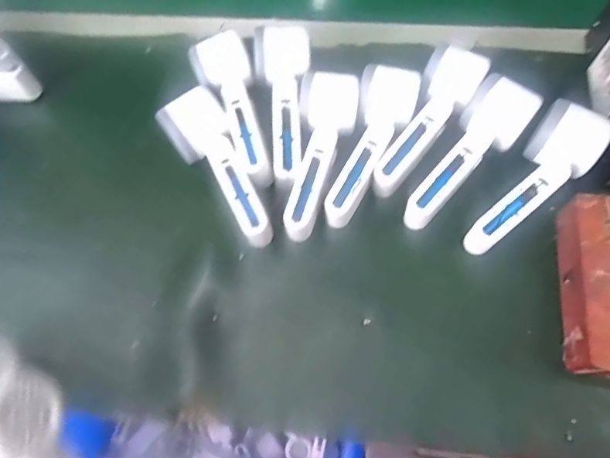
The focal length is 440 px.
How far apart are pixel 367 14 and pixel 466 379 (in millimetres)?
954

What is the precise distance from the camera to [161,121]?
41.2cm

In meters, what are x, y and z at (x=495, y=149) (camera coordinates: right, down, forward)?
(0.179, -0.074, 0.413)

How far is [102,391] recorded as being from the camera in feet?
1.14

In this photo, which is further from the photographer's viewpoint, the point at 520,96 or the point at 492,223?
the point at 520,96

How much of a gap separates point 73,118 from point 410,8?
82.2 centimetres

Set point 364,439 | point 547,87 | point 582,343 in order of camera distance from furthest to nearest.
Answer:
point 547,87 → point 364,439 → point 582,343

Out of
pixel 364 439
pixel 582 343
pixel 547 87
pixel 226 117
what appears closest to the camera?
pixel 582 343

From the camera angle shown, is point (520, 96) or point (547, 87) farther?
point (547, 87)

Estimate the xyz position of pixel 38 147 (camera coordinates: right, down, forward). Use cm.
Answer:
(-27.9, -8.5, 46.0)

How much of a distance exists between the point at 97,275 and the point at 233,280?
0.417ft

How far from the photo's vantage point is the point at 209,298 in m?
0.39

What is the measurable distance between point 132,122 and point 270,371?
0.30m

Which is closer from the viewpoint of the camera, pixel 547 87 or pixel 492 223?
pixel 492 223

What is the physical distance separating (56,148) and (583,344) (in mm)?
515

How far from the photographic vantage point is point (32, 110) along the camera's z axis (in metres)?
0.48

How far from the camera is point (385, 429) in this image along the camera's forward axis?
0.38 meters

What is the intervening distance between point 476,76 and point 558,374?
0.891ft

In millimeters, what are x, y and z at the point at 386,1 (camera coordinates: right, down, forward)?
(186, -520, 1008)

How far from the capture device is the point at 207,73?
43.6 centimetres

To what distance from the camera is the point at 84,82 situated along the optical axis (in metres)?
0.49

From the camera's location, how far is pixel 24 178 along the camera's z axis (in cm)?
44.6

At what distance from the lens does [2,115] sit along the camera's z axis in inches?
18.63
